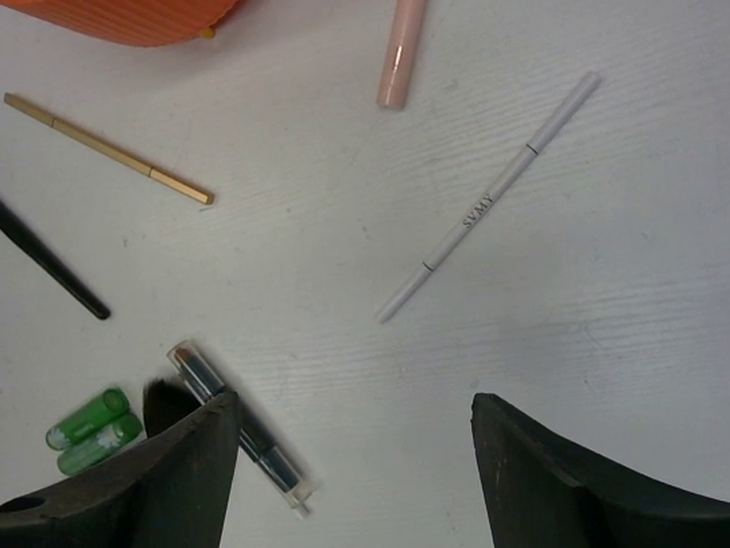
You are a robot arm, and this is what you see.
Q: If someone slid the small green tube at x=103, y=409 farther out on the gripper's same side, would it move right or left as seen by the camera?
A) right
B) left
A: B
Q: If a scanner moves across this frame right to left, which of the small green tube at x=103, y=409 or the white slim pencil at x=585, y=88 gets scanned earlier?
A) the white slim pencil
B) the small green tube
A: A
Q: Relative to the white slim pencil at x=585, y=88, does the small green tube at x=103, y=409 belong to the background or the foreground of the shot?
A) the foreground
B) the background
A: B
Q: If the gripper traveled in a straight line from the camera to each object, which trip would be longer, the small green tube at x=103, y=409 or the white slim pencil at x=585, y=88?
A) the small green tube
B) the white slim pencil
A: A
Q: To drag the white slim pencil at x=585, y=88 toward the middle of the image, which side of it do you hold, right or left?
A) left
B) right
A: A
